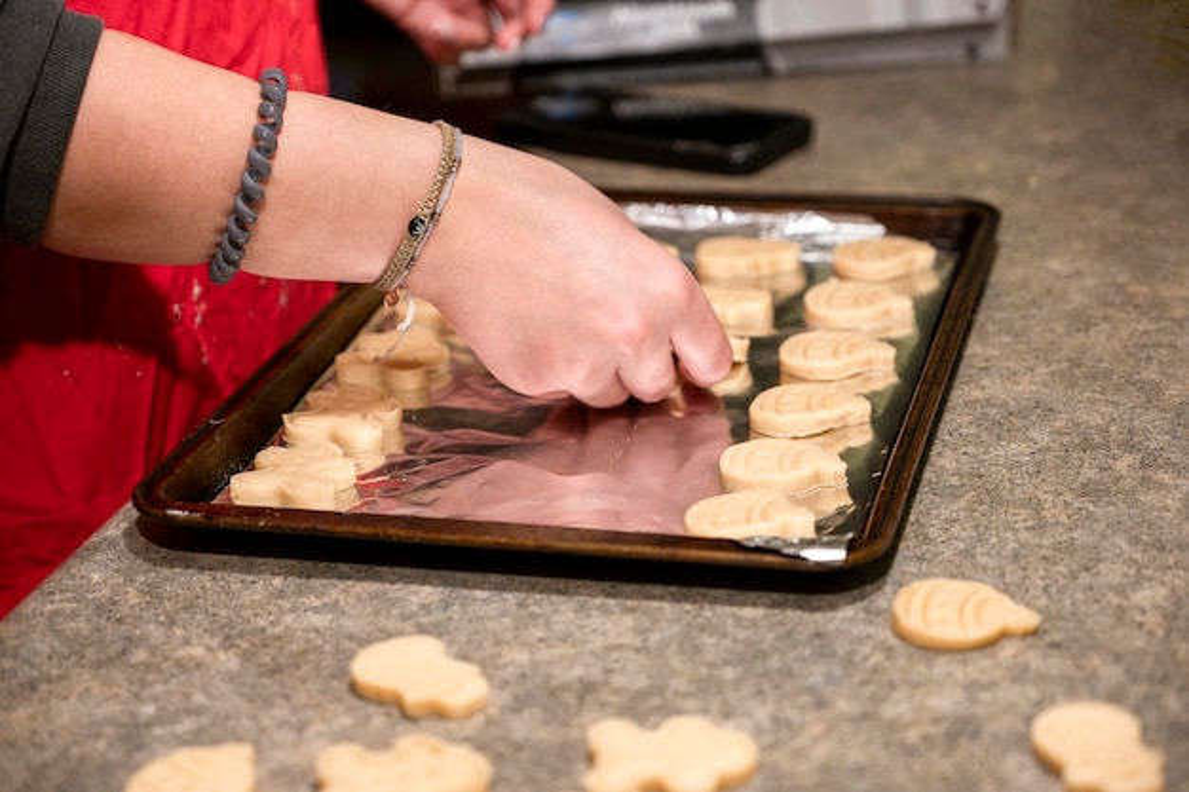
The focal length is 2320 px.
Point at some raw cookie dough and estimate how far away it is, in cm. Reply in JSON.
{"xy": [958, 614], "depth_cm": 78.8}
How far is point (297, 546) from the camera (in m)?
0.861
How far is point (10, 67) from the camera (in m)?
0.799
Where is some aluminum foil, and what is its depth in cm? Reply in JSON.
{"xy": [633, 437], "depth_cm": 96.0}
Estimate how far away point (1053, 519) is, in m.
0.858
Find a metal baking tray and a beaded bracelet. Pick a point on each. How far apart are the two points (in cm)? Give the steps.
Metal baking tray: pixel (574, 534), depth: about 82.5 cm
Beaded bracelet: pixel (251, 177), depth: about 84.6 cm
Gap across the image: about 17.5 cm
Depth gap = 84.6 - 82.5 = 2.1 cm
Distance = sqrt(gap across the image^2 + depth gap^2) = sqrt(17.5^2 + 2.1^2) = 17.6 cm
